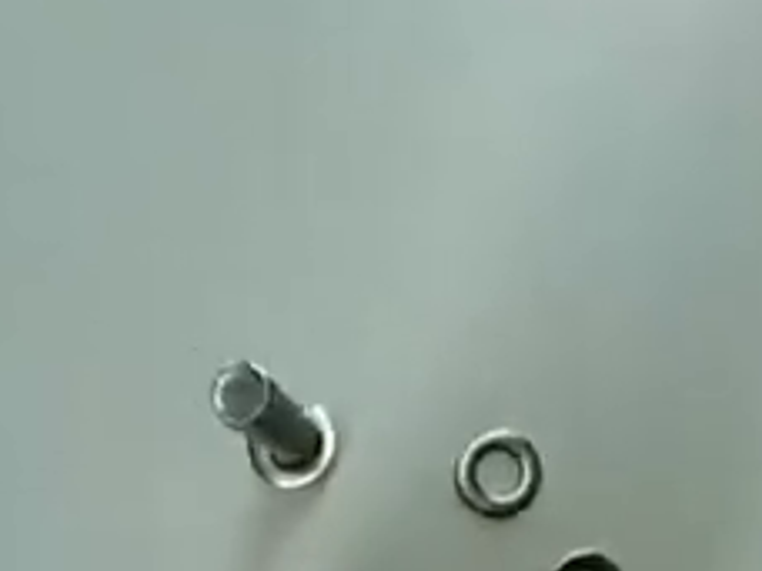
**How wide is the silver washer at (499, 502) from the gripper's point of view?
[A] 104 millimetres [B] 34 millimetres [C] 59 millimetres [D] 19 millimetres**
[D]

